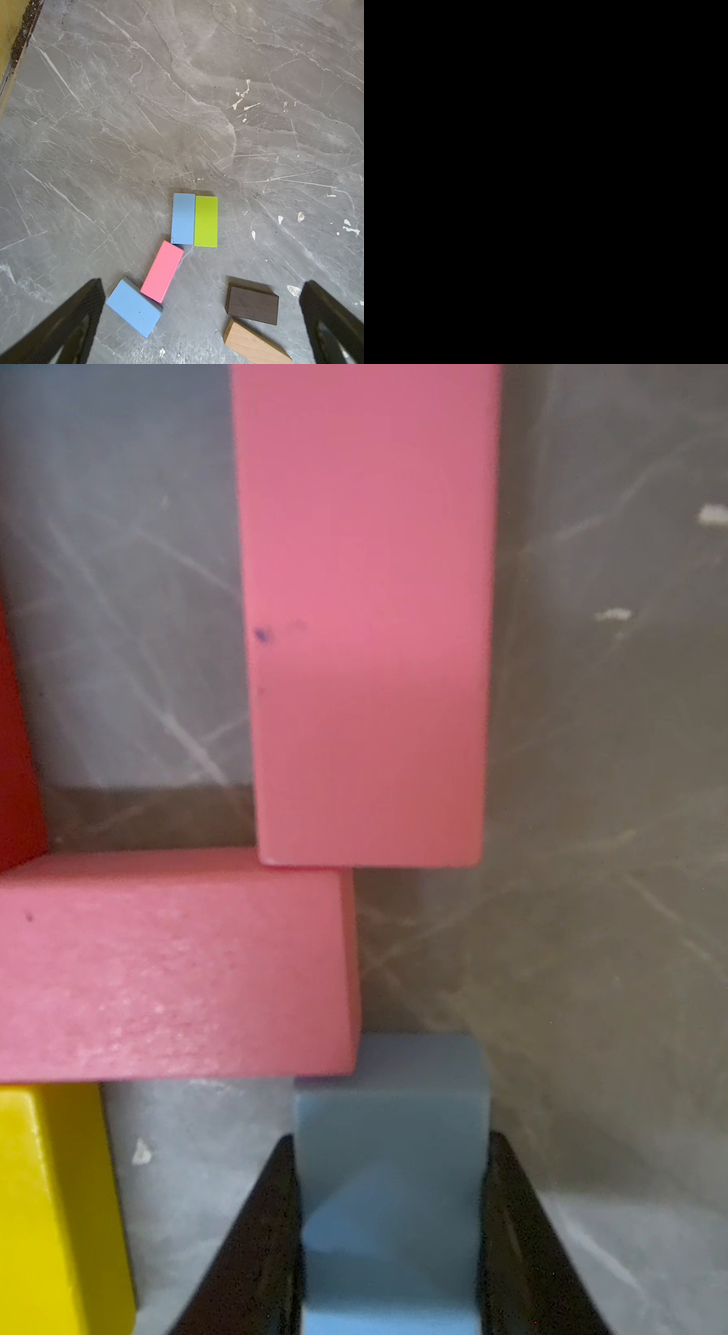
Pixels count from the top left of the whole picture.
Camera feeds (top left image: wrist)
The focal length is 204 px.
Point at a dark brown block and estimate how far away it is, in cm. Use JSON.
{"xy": [252, 304], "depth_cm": 24.1}
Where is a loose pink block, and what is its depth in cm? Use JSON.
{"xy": [162, 270], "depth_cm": 24.5}
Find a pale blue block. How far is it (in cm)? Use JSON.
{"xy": [182, 219], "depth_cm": 26.2}
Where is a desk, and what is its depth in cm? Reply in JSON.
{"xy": [220, 94], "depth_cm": 33.1}
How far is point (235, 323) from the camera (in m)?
0.24
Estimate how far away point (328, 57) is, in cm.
36.3
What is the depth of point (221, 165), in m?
0.30
